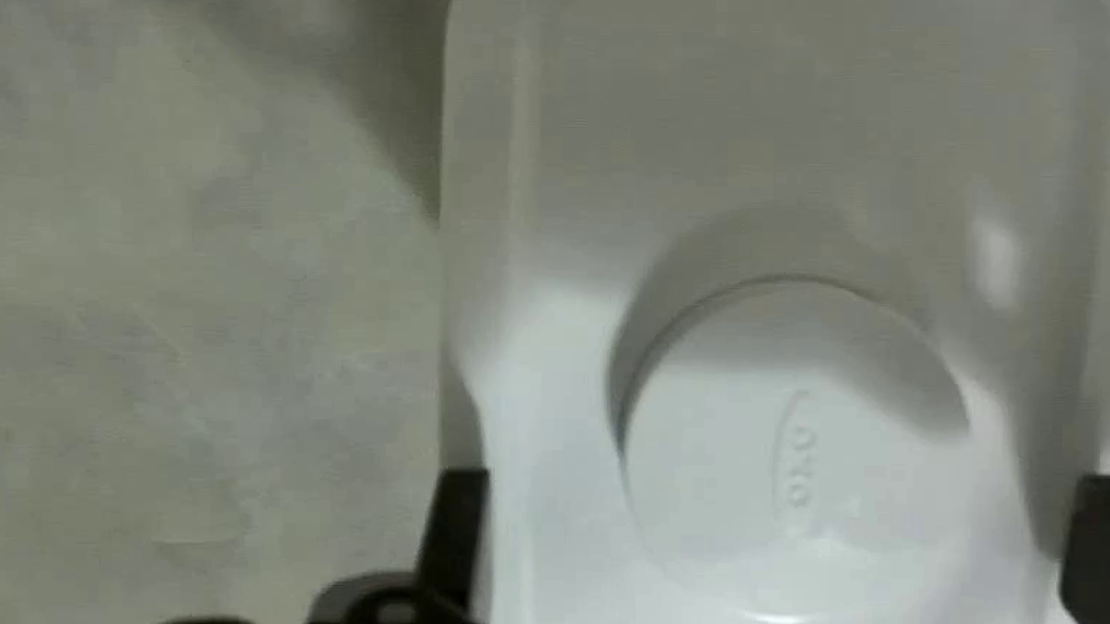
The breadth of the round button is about 52 mm.
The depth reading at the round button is 160 mm.
